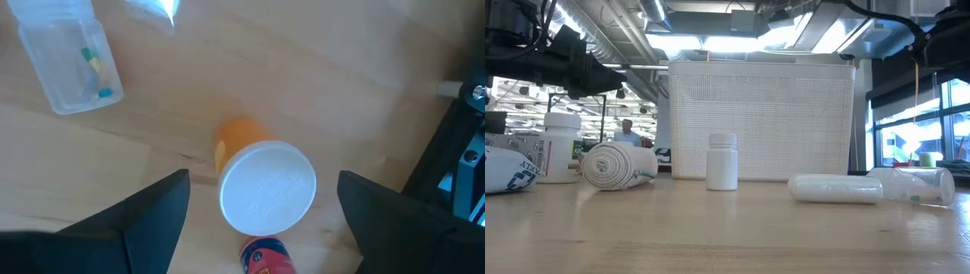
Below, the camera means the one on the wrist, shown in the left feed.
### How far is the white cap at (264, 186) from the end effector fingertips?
5 millimeters

